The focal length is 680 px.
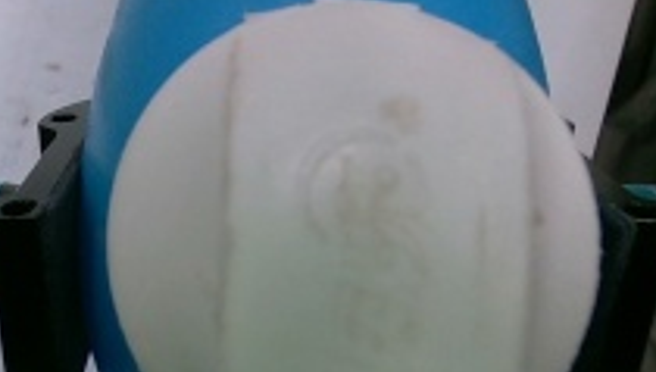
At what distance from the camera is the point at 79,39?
342mm

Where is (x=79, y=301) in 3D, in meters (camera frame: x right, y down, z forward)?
(-0.033, 0.015, 0.087)

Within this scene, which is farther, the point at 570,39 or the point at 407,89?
the point at 570,39

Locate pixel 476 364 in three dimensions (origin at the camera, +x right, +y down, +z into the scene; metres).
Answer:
(0.012, 0.014, 0.058)

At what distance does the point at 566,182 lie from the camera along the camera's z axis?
69mm

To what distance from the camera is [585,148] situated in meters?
0.388

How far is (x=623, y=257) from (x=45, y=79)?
0.319 meters

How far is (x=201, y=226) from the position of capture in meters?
0.061

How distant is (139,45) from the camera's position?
0.079m

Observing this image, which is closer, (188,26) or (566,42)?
(188,26)

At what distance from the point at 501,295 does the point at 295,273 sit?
0.66 inches

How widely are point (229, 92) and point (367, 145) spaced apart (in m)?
0.013

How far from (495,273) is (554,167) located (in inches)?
0.63

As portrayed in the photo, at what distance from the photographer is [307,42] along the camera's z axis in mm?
60

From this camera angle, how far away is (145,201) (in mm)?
65

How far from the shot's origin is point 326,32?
61 millimetres

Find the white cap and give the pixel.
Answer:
(357, 242)
